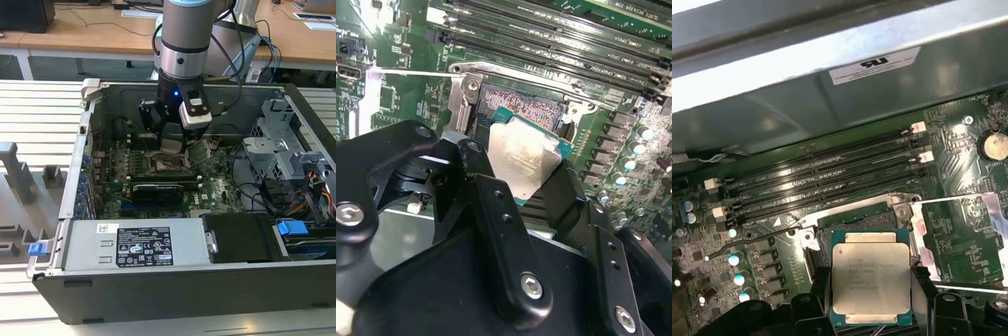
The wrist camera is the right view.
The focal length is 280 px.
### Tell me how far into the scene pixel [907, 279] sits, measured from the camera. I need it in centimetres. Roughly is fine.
The camera is 15 cm from pixel [907, 279].

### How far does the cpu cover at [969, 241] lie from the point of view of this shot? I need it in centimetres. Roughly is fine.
Its depth is about 20 cm.

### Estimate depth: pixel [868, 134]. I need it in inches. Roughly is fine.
Estimated at 8 in.

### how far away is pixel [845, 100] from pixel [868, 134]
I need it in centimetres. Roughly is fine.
I'd say 7 cm.

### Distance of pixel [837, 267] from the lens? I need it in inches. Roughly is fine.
Pixel [837, 267] sits about 6 in away.

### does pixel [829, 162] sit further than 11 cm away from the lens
Yes.

